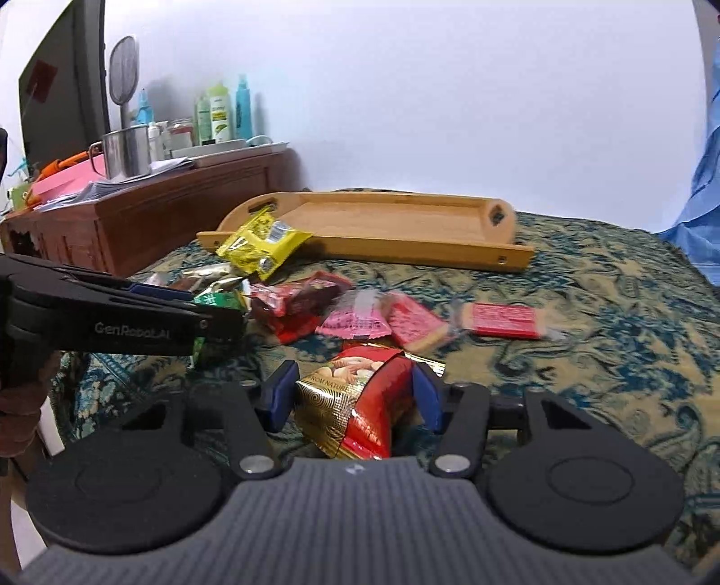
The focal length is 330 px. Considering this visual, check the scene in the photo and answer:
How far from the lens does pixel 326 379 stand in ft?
0.41

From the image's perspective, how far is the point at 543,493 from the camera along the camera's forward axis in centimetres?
4.3

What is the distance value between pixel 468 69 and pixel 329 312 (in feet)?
2.02

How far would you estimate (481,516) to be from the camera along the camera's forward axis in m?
0.04

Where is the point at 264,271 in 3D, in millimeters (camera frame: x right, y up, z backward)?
(-84, 14, -300)

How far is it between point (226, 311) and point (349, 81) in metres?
0.68

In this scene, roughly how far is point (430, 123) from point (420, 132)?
29mm

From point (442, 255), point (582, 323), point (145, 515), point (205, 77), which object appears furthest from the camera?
point (205, 77)

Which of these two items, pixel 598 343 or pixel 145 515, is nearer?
pixel 145 515

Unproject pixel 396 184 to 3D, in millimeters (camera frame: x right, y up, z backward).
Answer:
(89, 230, -726)

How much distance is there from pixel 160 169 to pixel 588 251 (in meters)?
0.67

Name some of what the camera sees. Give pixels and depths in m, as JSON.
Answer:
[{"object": "metal mug", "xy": [126, 151], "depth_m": 0.427}]

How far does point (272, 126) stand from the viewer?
0.78m

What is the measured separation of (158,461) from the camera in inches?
1.98

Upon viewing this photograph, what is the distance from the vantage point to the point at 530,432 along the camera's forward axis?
0.07 metres

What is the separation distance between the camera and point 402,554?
3.6 centimetres

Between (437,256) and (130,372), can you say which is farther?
(437,256)

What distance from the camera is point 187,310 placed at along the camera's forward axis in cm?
14.0
